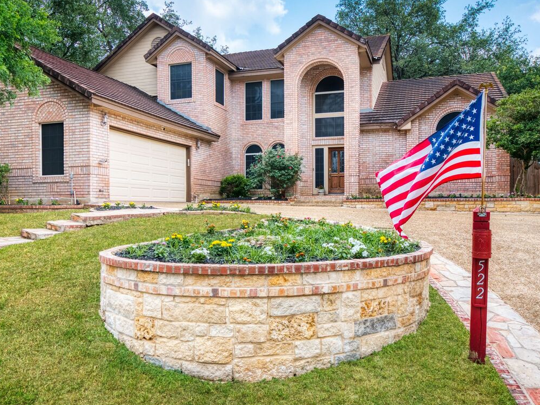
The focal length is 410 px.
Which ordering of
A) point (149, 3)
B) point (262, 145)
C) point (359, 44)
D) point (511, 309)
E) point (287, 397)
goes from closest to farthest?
point (287, 397)
point (511, 309)
point (359, 44)
point (262, 145)
point (149, 3)

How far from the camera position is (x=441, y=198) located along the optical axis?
14773 millimetres

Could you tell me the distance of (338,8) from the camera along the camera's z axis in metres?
30.7

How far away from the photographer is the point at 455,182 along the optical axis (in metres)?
18.3

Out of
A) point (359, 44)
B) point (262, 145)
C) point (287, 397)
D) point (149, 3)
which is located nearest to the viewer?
point (287, 397)

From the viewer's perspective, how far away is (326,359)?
381 cm

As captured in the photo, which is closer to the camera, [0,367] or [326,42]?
[0,367]

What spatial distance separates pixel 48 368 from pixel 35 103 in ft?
37.8

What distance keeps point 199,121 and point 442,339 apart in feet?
50.0

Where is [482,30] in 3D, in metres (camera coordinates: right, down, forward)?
(15.67, -12.72, 29.78)

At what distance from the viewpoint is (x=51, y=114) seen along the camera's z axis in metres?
12.4

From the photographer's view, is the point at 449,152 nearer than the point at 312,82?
Yes

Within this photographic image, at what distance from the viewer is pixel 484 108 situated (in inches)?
152

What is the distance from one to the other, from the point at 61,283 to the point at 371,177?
15243 mm

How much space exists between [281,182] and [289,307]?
1416 centimetres

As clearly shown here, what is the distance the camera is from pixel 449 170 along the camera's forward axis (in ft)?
13.2

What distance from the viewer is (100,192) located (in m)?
12.4

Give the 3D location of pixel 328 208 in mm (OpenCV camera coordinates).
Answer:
(2105, 174, 15001)

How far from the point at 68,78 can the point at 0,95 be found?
2.29m

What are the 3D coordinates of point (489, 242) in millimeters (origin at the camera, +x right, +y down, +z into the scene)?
(1969, 349, 3808)

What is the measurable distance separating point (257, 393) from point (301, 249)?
1.38 meters

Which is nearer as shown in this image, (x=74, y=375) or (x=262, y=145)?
(x=74, y=375)

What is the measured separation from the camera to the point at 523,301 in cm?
566
